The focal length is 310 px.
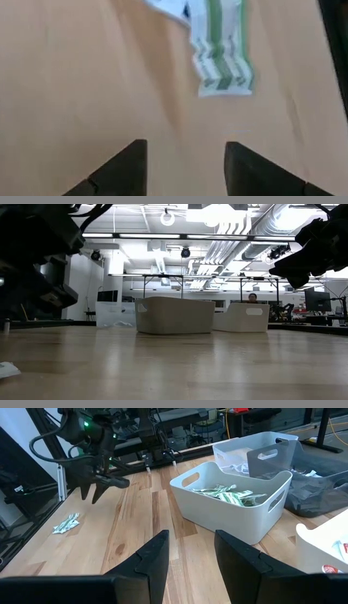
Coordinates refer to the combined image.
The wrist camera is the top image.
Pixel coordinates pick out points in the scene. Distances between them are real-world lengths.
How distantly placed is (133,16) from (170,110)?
4.3cm

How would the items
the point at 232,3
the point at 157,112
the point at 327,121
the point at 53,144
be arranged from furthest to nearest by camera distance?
the point at 327,121 → the point at 232,3 → the point at 157,112 → the point at 53,144

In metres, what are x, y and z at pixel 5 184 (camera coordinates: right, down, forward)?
(-0.057, 0.029, 0.103)

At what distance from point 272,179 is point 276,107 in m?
0.103

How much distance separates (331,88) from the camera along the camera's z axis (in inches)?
7.91

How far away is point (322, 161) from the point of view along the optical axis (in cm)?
19.2

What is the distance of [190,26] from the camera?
144mm

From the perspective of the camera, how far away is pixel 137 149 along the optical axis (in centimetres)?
9.7

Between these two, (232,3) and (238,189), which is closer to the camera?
(238,189)

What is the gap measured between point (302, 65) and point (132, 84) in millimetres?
109

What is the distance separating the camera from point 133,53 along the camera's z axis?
0.131 metres

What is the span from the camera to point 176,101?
14.0 cm

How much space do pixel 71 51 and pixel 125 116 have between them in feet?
0.108

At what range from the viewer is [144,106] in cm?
13.2

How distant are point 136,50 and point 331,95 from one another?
0.445ft

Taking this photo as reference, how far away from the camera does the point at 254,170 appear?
0.082 m

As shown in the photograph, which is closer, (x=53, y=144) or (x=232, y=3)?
(x=53, y=144)

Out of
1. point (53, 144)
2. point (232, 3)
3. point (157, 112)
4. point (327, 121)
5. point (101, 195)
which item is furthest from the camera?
point (327, 121)

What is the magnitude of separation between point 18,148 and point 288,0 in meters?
0.160

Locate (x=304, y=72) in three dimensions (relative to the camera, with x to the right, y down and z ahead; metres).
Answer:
(0.076, -0.015, 0.187)

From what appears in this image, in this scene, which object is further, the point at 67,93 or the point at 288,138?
the point at 288,138

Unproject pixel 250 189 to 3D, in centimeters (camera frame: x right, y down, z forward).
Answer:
(2.0, 2.4, 8.4)

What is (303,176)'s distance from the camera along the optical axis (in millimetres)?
182
